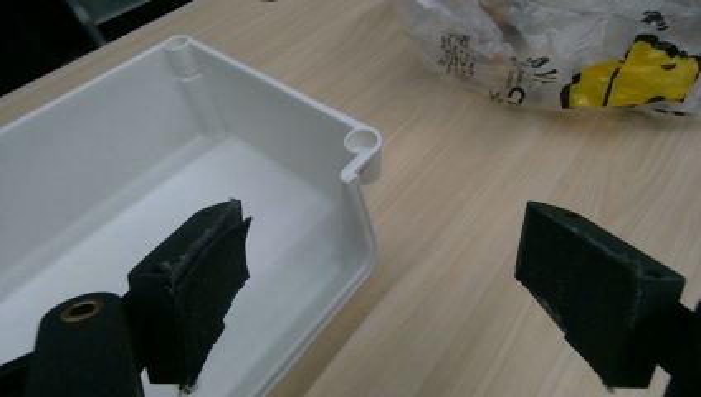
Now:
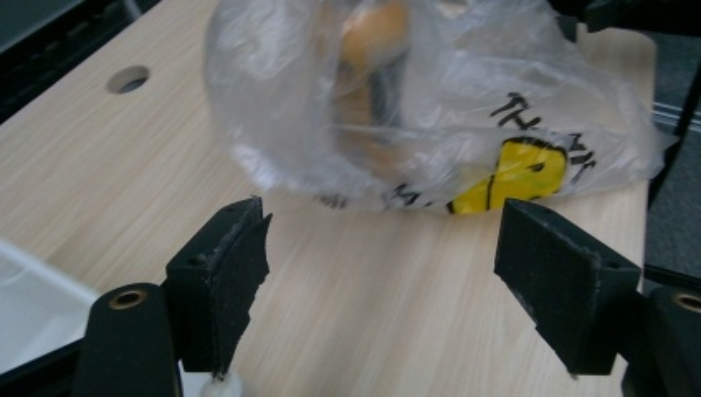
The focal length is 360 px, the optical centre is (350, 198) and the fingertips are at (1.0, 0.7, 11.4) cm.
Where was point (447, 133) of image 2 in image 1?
[585, 11]
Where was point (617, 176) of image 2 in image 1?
out of view
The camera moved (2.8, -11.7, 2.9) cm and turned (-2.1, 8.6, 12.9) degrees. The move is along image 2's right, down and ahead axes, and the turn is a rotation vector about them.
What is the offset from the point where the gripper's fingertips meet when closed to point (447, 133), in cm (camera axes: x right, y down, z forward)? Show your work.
Match in image 1: (585, 11)
Lens distortion: small
With the camera's turn undone = (585, 11) rotated by (2.1, -8.6, -12.9) degrees = (474, -31)
Parallax in y = -31 - 133 = -164 px
Pixels from centre = -31 - 198 = -229 px
Depth = (focal length * move down - pixels from centre * move ahead) / parallax = (360 * (-11.7) - (-229) * 2.9) / (-164) = (-4212 - (-664.1)) / (-164) = -3547.9 / (-164) = 21.6 cm
Right of the camera = (x - centre x) * depth / focal length = (447 - 350) * 21.6 / 360 = 5.8 cm
Down from the camera = (y - centre y) * depth / focal length = (133 - 198) * 21.6 / 360 = -3.9 cm
From the fingertips = (right, down, depth) - fingertips = (5.8, -3.9, 21.6) - (1.0, 0.7, 11.4) = (4.8, -4.6, 10.2) cm
Between the fingers? no
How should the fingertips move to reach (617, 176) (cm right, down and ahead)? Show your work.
Match in image 1: out of view, so can't triangulate
Depth by eye: about 26.1 cm
Right of the camera: about 19.6 cm
Down from the camera: about -1.7 cm
From the fingertips = (right, down, depth) - fingertips = (19.6, -1.7, 26.1) - (1.0, 0.7, 11.4) = (18.6, -2.4, 14.7) cm
Between the fingers? no
